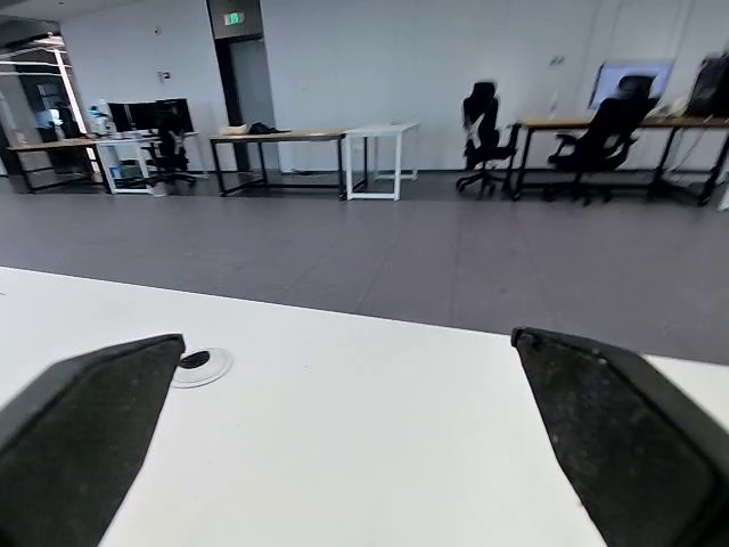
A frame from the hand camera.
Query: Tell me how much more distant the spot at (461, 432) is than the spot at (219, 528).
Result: By about 47 mm.
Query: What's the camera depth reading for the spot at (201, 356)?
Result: About 358 mm.
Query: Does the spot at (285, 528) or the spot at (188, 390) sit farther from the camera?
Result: The spot at (188, 390), by depth.
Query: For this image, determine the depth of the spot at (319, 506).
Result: I'd estimate 223 mm.
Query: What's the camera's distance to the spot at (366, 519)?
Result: Close to 214 mm.
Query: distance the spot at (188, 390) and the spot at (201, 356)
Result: I'd say 49 mm.
